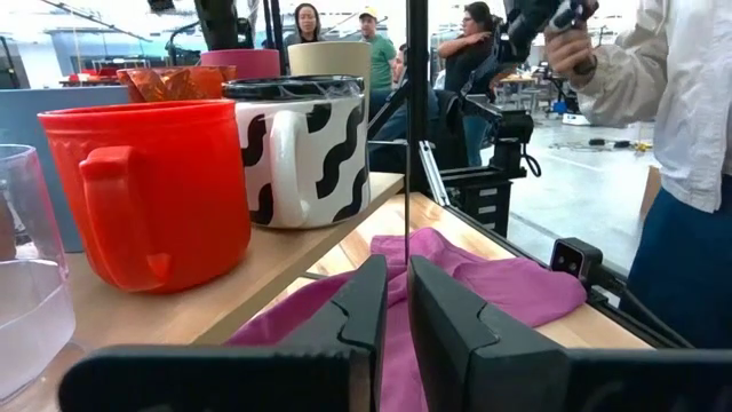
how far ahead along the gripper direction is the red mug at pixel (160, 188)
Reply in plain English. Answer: Ignoring sideways offset, the red mug at pixel (160, 188) is ahead of the fingertips along the tool axis by 5.5 centimeters.
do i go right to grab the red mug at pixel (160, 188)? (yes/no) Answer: no
